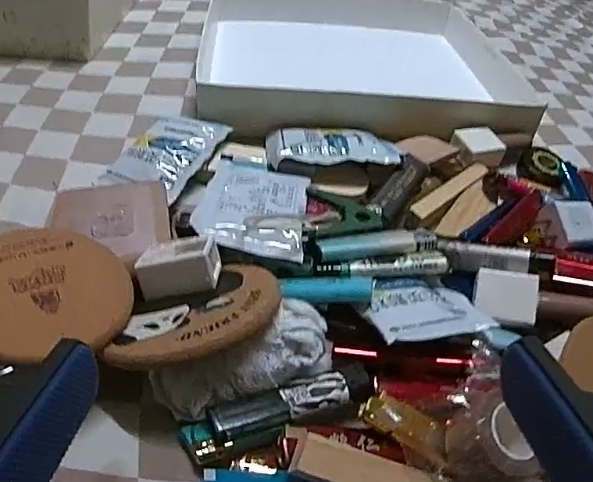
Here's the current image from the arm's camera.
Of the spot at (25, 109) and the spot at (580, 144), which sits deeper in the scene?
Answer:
the spot at (580, 144)
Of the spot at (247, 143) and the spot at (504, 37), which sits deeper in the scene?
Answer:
the spot at (504, 37)
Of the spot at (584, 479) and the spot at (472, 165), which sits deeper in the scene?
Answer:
the spot at (472, 165)
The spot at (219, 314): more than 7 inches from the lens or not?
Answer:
yes
